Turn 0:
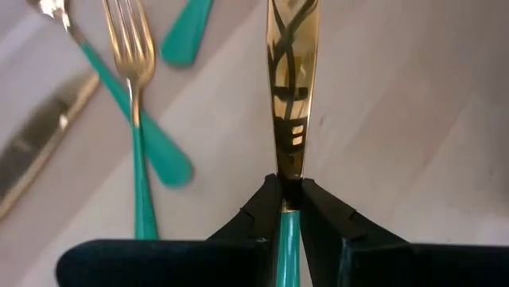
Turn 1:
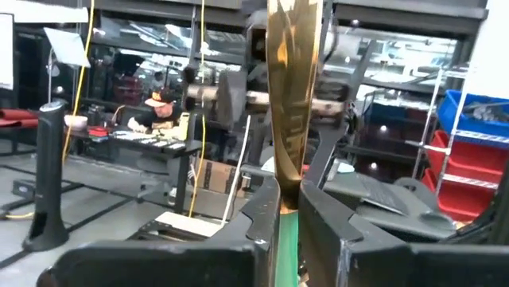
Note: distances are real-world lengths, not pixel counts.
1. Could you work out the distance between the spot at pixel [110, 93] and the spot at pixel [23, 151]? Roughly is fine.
1.35 metres
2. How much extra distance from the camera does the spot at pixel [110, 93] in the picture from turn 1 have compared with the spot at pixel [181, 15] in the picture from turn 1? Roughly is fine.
0.48 metres
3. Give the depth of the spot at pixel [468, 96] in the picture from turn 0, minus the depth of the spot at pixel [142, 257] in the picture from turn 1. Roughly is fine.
0.13 metres
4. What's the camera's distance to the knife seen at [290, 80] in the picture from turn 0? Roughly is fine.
0.09 metres
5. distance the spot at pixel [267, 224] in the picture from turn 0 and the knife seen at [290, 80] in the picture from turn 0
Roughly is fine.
0.05 metres
